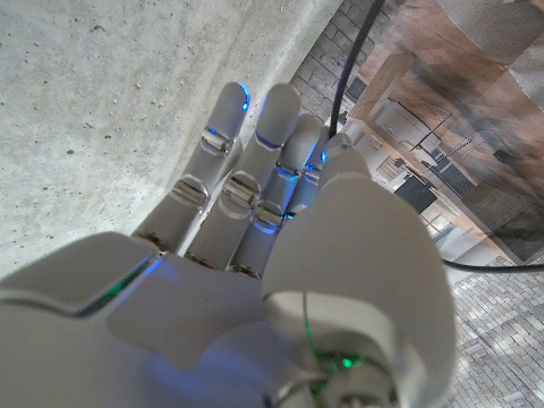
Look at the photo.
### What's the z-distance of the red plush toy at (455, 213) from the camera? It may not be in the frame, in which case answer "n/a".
n/a

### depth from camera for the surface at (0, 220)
approximately 40.2 cm

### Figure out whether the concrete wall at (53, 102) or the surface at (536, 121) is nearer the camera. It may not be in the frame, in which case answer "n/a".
the concrete wall at (53, 102)

